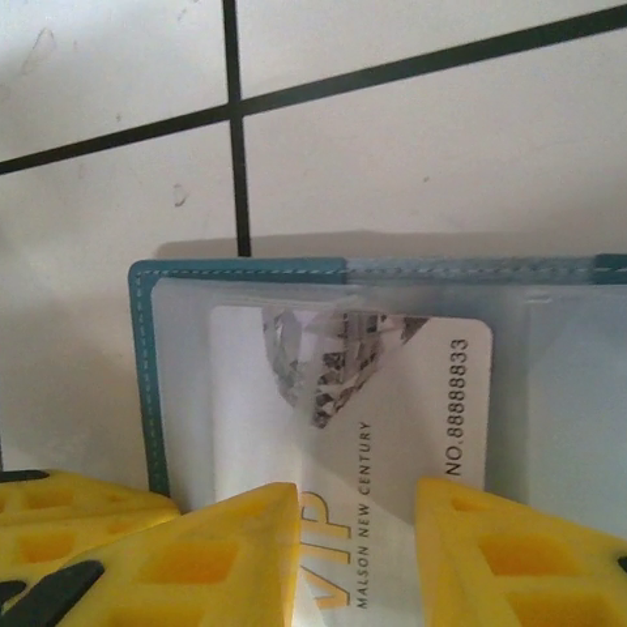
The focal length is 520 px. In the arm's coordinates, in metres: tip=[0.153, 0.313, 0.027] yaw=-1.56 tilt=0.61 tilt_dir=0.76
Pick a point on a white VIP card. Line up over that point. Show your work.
White VIP card: at (429, 379)
Spot straight below the gripper: (372, 493)
Gap right in the picture ≈ 0.012 m
Gap up in the picture ≈ 0.023 m
Picture right, in the arm's axes = (cos(yaw), sin(yaw)) = (cos(-1.56), sin(-1.56)) = (0.011, -1.000)
Picture up, in the arm's axes = (-sin(yaw), cos(yaw)) = (1.000, 0.011)
Move = gap right × picture right + gap up × picture up = 0.012 × (0.011, -1.000) + 0.023 × (1.000, 0.011) = (0.023, -0.012) m
Target = tip + move = (0.153, 0.313) + (0.023, -0.012) = (0.176, 0.301) m
Distance to move = √(0.023² + (-0.012)²) = 0.026 m
Lined up before moving (within 0.02 m)? 0.026 ≥ 0.02, so no
